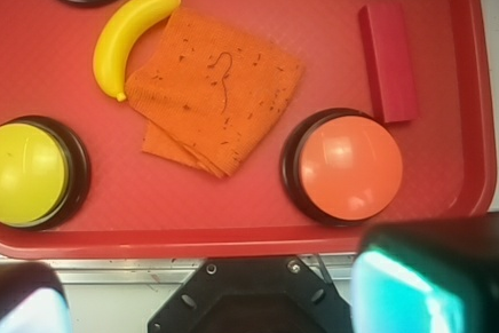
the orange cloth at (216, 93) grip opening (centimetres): 11.0
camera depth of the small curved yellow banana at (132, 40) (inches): 10.9
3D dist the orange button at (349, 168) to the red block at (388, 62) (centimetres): 9.3
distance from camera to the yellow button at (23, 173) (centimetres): 25.2
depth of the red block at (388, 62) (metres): 0.284
